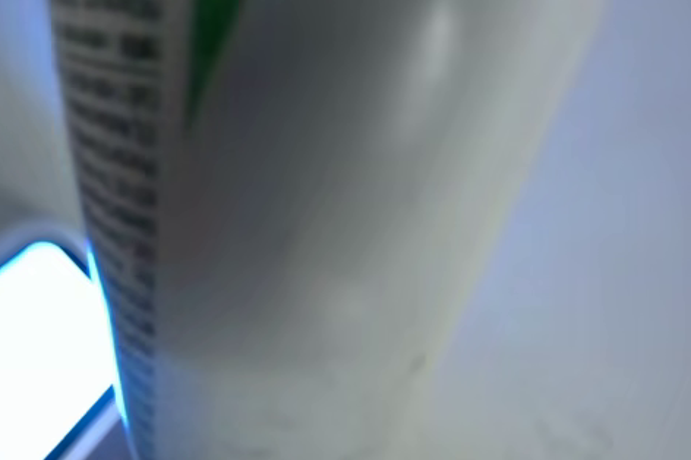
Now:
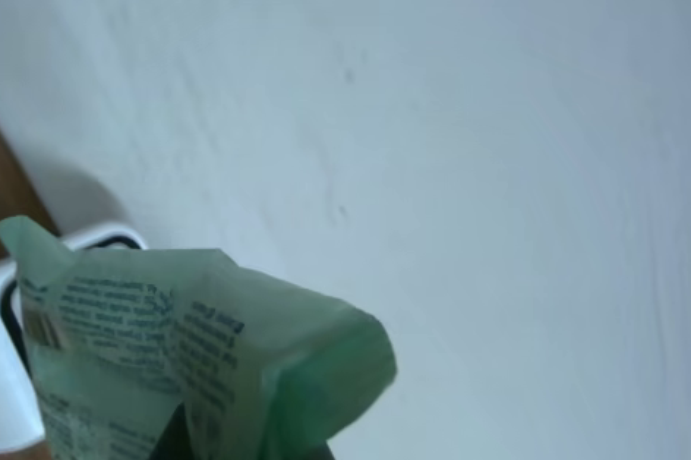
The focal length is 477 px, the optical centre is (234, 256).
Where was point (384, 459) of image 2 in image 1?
[490, 397]
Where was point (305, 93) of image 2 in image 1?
out of view
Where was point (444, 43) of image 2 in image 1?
out of view
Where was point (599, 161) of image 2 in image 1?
out of view
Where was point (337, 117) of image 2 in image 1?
out of view
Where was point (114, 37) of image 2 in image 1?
out of view
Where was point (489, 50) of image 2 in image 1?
out of view
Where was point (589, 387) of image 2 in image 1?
out of view
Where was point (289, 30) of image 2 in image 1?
out of view
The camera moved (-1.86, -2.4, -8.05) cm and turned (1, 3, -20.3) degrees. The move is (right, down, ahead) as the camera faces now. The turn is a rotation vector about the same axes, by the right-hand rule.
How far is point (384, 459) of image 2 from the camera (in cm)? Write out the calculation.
Same point in image 1: (490, 397)
Lens distortion: small
Corrected for the turn = (490, 397) rotated by (-1, -3, 20.3) degrees = (396, 477)
Parallax in y = 477 - 459 = 18 px
Pixels from centre = 477 - 256 = 221 px
Depth = (focal length · move down - pixels from centre · move ahead) / parallax = (477 · (-2.4) - 221 · (-8.05)) / 18 = (-1144.8 - (-1779.05)) / 18 = 634.25 / 18 = 35.2 cm
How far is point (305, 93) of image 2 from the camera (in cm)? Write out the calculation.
Same point in image 1: out of view, so can't triangulate
Estimated depth ≈ 24.2 cm
